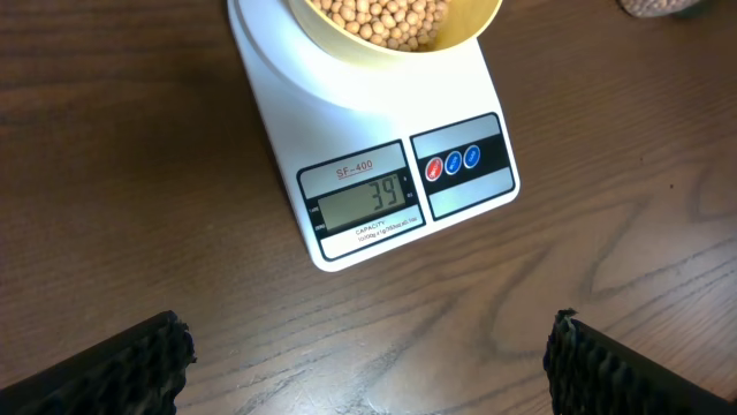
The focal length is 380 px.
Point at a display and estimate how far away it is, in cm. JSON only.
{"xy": [372, 197], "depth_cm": 22.3}
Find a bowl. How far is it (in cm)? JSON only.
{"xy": [320, 28], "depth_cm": 16.9}
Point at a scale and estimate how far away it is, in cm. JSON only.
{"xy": [389, 137], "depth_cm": 22.6}
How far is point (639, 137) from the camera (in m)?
0.316
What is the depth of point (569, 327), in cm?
8.6
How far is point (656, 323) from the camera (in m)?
0.302
